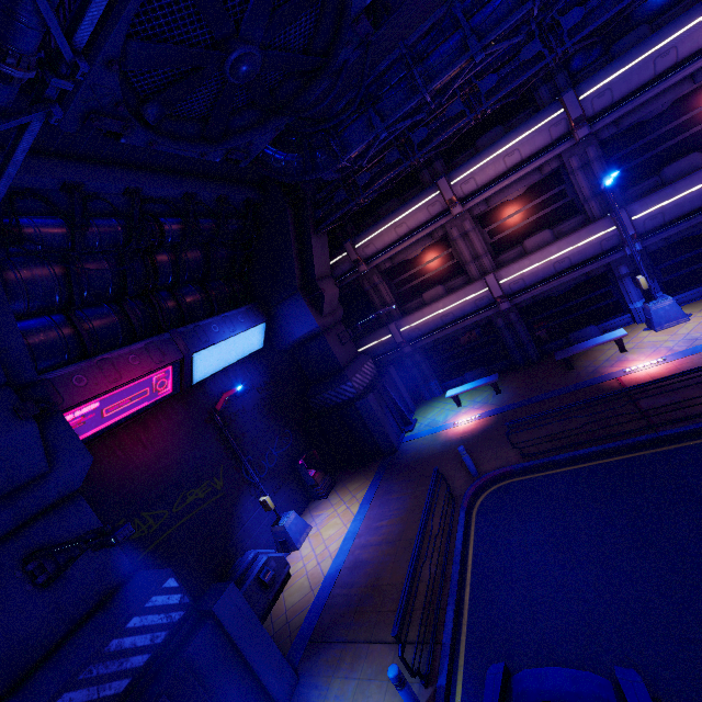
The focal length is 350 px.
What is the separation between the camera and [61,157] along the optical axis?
7.89m

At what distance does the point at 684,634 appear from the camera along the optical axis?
534 cm

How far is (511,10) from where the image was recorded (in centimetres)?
731

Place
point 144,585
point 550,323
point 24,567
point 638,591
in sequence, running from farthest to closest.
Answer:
1. point 550,323
2. point 144,585
3. point 638,591
4. point 24,567

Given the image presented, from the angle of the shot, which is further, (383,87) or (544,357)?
(544,357)

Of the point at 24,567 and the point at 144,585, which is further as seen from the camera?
the point at 144,585

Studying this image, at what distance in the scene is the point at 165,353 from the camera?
37.2ft

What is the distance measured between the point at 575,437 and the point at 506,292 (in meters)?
7.27

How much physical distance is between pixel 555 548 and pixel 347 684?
5.21m

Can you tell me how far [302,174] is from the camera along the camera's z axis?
10125mm

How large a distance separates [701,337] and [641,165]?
6.90 meters

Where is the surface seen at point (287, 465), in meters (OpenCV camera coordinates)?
(-2.73, 4.96, 15.20)

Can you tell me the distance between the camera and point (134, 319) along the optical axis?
10961mm

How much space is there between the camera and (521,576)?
7527 mm

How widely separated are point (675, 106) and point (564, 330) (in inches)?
346

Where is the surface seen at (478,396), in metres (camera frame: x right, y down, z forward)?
(5.93, 2.11, 16.28)

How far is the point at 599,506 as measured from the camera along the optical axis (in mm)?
8094

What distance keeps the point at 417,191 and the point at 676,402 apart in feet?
41.3

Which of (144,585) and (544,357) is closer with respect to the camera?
(144,585)

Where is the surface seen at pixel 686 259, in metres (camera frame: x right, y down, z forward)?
(13.18, -3.60, 13.80)

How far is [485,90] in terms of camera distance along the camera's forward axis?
11.4 metres

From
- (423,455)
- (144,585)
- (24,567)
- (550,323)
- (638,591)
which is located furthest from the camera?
(550,323)

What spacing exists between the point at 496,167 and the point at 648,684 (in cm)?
1522
